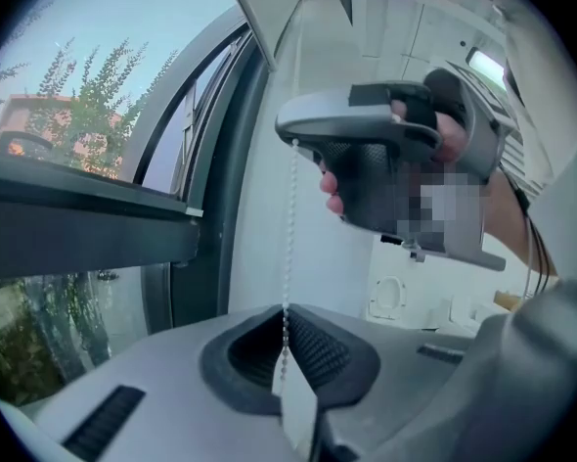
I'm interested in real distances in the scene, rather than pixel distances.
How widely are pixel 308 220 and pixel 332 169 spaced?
0.378 feet

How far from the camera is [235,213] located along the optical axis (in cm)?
24.7

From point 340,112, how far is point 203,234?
9.85 inches

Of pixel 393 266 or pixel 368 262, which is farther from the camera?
pixel 393 266

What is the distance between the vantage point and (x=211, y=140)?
20.5 centimetres

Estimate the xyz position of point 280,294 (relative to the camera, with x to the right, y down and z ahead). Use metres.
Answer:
(-0.013, 0.105, 0.232)

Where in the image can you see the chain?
(289, 229)

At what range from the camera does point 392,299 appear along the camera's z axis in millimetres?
1299

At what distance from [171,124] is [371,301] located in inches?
73.87

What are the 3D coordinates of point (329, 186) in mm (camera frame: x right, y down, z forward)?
(34, -38, 120)

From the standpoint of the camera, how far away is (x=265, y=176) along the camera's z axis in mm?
249

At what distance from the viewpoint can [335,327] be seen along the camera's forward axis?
0.056 meters

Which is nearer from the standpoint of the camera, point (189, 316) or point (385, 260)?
point (189, 316)

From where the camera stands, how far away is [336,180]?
0.119 m

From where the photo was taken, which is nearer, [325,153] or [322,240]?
[325,153]

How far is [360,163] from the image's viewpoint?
0.372 ft

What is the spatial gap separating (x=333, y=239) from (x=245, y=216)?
154 mm

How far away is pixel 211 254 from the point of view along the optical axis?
0.743 ft
